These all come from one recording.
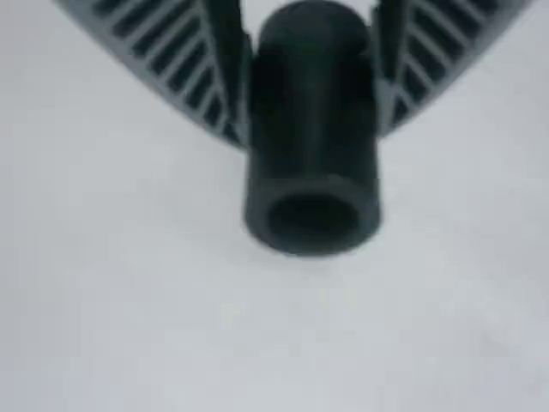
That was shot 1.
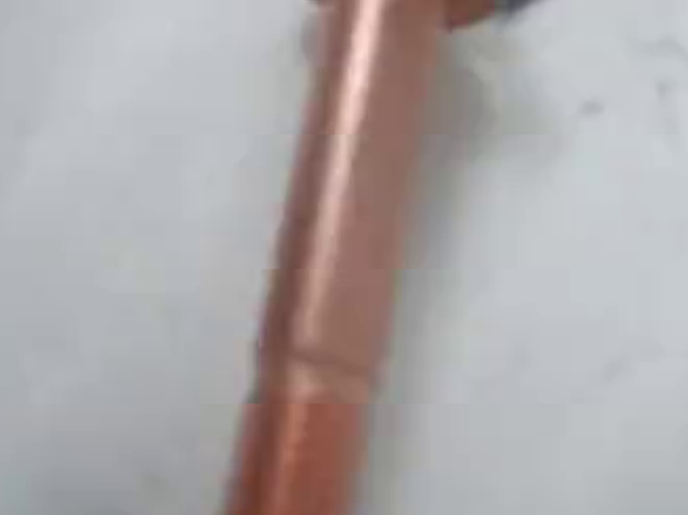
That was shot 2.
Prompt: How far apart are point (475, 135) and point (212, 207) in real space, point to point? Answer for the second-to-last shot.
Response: ~15.2 cm

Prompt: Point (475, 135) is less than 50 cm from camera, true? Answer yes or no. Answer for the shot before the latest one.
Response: yes

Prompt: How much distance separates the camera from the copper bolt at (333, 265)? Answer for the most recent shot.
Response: ~14.9 cm

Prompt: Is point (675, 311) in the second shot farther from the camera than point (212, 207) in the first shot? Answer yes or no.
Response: no

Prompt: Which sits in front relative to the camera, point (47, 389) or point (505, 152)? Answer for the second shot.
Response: point (505, 152)

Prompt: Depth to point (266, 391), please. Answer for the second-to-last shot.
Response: ~26.8 cm

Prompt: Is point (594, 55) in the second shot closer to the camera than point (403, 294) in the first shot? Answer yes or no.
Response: yes

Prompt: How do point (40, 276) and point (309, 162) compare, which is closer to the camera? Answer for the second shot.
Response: point (309, 162)

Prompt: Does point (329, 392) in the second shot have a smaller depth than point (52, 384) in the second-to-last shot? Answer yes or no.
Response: yes

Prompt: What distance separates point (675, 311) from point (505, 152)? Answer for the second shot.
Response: ~4.5 cm

